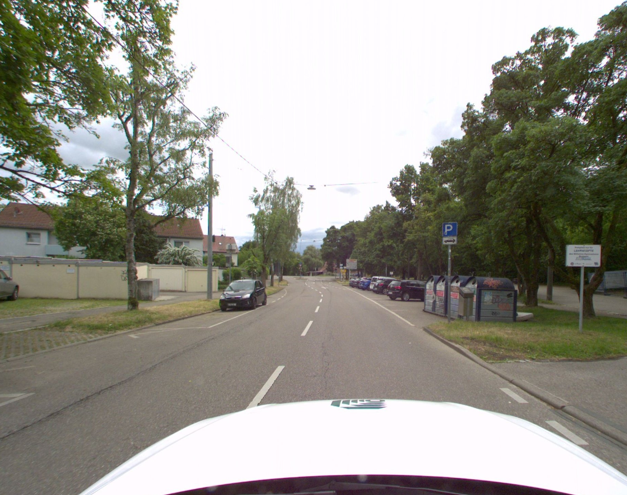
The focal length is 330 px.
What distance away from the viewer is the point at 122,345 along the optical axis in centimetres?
870

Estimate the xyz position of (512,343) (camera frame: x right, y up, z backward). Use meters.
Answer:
(4.08, -1.94, -6.19)

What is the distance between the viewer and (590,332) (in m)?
6.88

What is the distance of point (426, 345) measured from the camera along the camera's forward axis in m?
6.99

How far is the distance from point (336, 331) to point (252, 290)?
957 centimetres

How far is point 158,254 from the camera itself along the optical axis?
39.1m

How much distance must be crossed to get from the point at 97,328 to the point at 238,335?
16.4ft

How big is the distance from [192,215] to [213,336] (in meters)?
8.19

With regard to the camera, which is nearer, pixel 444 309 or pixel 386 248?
pixel 444 309

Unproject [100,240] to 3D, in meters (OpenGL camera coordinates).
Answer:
(-20.30, 0.47, -35.09)

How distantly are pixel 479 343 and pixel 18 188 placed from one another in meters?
11.4

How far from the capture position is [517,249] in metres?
18.3

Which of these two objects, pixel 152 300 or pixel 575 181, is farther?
pixel 152 300

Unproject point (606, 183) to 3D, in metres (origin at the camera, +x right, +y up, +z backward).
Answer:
(8.29, 1.81, -8.56)

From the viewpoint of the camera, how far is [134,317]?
12681 mm

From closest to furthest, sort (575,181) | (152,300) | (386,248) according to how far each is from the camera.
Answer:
(575,181), (152,300), (386,248)

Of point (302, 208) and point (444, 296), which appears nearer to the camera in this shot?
point (444, 296)

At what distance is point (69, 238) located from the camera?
35.1 m

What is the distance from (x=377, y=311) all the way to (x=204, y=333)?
24.9 feet

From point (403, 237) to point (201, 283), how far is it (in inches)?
823

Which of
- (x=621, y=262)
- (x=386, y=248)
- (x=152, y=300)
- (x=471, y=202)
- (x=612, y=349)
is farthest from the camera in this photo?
(x=386, y=248)

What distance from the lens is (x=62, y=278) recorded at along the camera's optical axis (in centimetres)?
1974

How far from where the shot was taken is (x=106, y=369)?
6.25m
